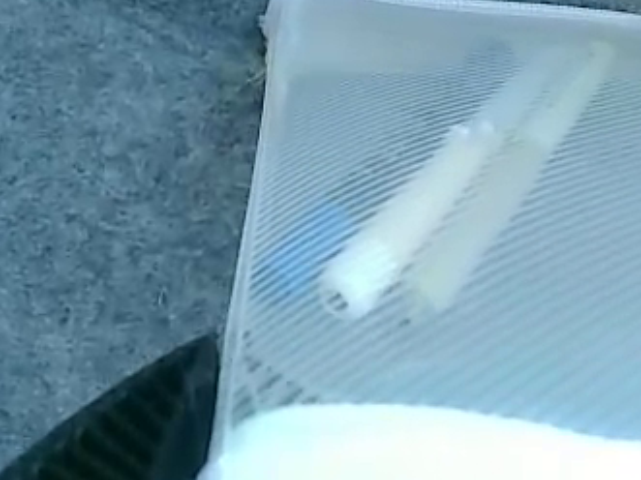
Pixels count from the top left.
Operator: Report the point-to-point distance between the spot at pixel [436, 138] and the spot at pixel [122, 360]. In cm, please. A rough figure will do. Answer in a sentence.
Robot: As the crow flies, the spot at pixel [436, 138] to the spot at pixel [122, 360] is 12cm.
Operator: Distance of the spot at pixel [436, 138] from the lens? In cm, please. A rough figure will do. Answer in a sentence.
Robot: The image puts the spot at pixel [436, 138] at a depth of 26cm.
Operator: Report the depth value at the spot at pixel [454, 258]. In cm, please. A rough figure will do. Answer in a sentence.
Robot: The spot at pixel [454, 258] appears at a camera distance of 24cm.
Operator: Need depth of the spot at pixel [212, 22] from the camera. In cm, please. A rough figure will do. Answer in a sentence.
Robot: From the look of it, the spot at pixel [212, 22] is 28cm from the camera.
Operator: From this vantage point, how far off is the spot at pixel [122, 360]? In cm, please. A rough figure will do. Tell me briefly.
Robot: The spot at pixel [122, 360] sits 27cm from the camera.
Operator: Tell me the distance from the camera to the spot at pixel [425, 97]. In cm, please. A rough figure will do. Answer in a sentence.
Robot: The image puts the spot at pixel [425, 97] at a depth of 27cm.
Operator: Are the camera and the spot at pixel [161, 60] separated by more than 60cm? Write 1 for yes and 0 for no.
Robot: 0
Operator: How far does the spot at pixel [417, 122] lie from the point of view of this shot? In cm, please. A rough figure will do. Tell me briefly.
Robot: The spot at pixel [417, 122] sits 26cm from the camera.
